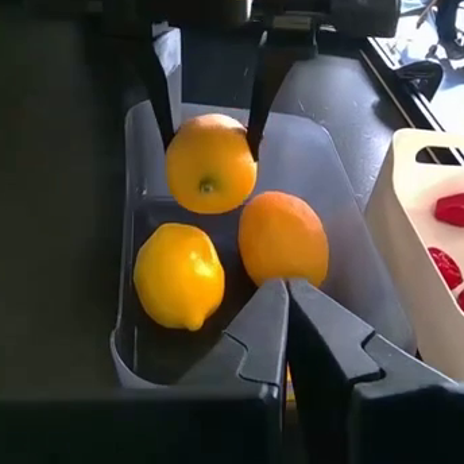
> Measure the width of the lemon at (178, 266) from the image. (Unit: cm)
5.1 cm.
